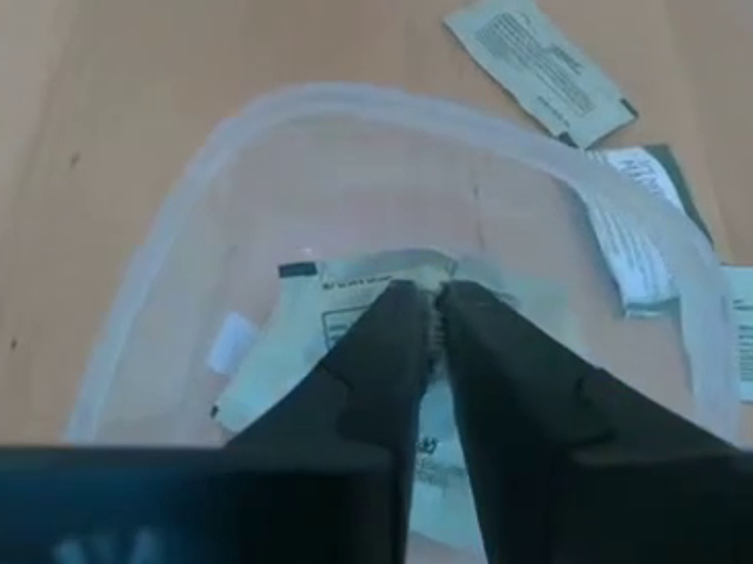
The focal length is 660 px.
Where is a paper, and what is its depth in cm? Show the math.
Pixel: (556, 83)
Edge pixels: (476, 3), (605, 132)
Span in the image = √((605 - 476)² + (132 - 3)²) = 182 px
Actual span ≈ 5.9 cm
Distance = focal length · actual span / span in the image = 660 · 5.9 / 182 = 21.4 cm
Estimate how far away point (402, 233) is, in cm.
16.6
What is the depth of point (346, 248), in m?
0.162
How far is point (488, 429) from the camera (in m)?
0.085
